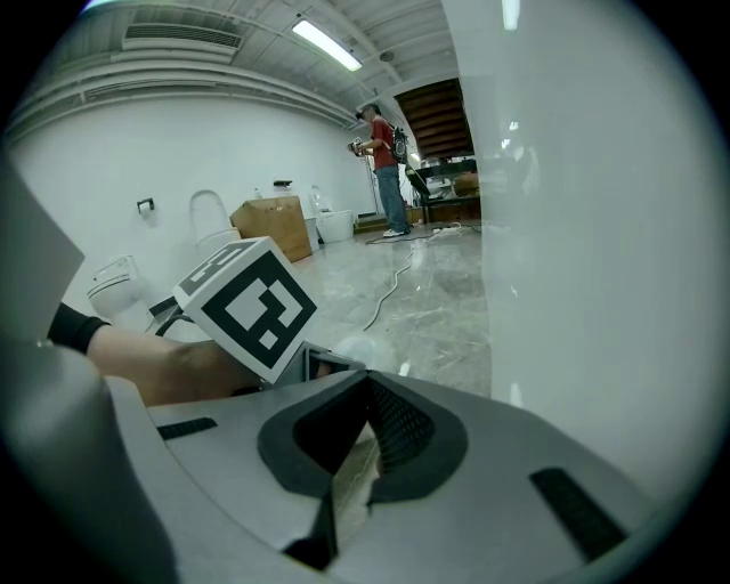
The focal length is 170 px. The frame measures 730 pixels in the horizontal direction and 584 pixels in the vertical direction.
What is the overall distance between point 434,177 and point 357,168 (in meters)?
2.164

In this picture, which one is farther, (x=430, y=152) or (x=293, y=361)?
(x=430, y=152)

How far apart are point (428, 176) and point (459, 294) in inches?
94.24

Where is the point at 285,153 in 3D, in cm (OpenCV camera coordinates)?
(-124.8, -206.1, 206.9)

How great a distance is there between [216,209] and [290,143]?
5.782 ft

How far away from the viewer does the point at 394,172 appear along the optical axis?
5.276ft

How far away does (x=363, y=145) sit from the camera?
5.077 feet

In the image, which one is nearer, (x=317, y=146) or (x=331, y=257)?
(x=331, y=257)

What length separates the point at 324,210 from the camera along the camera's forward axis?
260.1 centimetres

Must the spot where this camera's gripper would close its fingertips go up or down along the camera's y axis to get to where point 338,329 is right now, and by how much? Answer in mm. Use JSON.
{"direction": "down", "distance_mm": 45}

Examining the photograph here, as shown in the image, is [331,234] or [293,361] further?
[331,234]

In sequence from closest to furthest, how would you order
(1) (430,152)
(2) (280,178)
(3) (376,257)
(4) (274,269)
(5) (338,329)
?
(4) (274,269) → (5) (338,329) → (3) (376,257) → (2) (280,178) → (1) (430,152)

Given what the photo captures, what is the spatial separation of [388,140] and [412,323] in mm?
2067

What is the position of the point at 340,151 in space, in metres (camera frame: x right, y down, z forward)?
(-0.574, -2.878, 3.008)

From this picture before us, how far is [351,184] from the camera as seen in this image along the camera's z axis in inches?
133.41

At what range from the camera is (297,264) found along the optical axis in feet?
4.605

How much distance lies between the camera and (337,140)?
2.879 m

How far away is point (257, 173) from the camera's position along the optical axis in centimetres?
178.8

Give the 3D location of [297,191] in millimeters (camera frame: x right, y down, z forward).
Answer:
(-1089, -1510, 2335)

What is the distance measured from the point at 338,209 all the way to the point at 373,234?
1238 mm

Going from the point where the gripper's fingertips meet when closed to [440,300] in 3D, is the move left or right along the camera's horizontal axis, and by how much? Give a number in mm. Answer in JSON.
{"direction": "right", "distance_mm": 202}

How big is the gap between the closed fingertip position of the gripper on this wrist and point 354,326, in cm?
30.7

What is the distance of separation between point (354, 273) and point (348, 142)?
13.156ft

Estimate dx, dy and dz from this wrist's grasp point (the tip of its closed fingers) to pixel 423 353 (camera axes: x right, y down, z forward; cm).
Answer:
(10.7, 6.2, 18.4)

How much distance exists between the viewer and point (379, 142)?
1.508 m

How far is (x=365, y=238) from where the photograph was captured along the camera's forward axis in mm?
2079

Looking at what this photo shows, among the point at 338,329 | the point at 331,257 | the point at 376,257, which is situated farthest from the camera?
the point at 331,257
